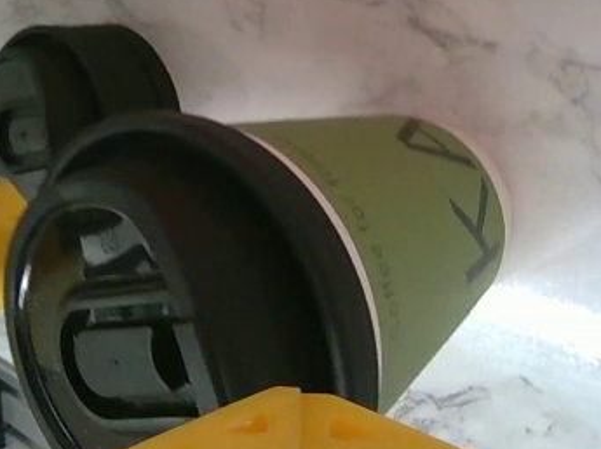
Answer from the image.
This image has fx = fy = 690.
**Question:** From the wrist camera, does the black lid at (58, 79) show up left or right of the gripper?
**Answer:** left

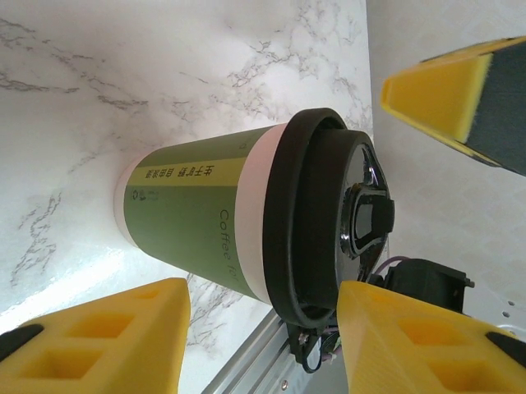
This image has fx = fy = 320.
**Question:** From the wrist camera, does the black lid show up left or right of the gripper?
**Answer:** right

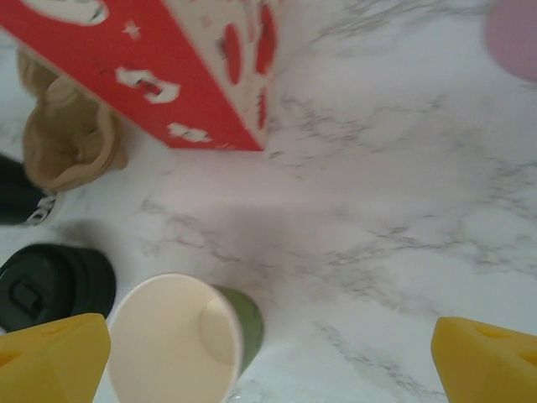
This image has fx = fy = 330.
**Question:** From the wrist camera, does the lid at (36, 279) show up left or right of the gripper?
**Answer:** left

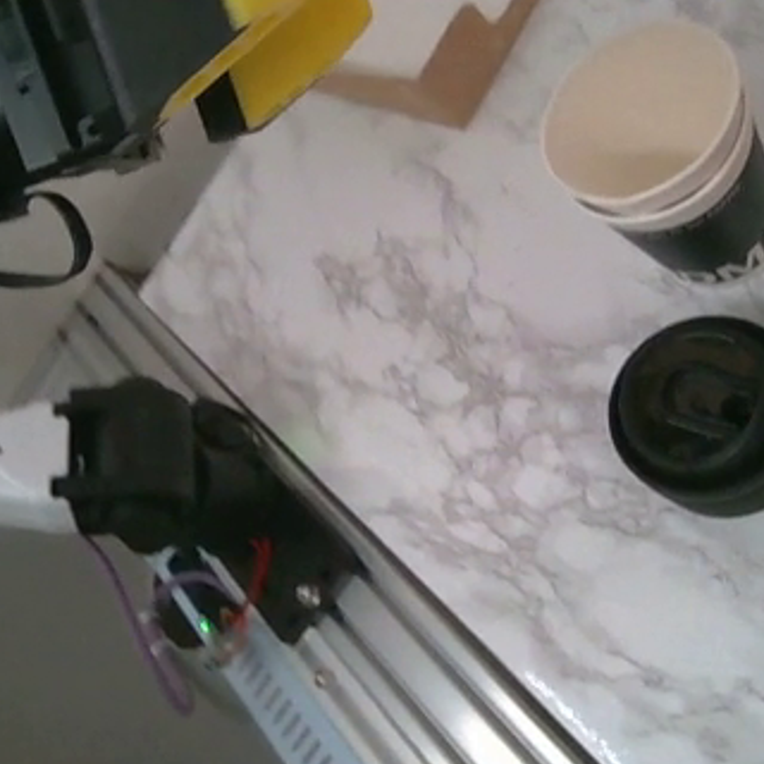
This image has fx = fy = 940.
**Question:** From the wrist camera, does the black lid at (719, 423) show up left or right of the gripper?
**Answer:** right

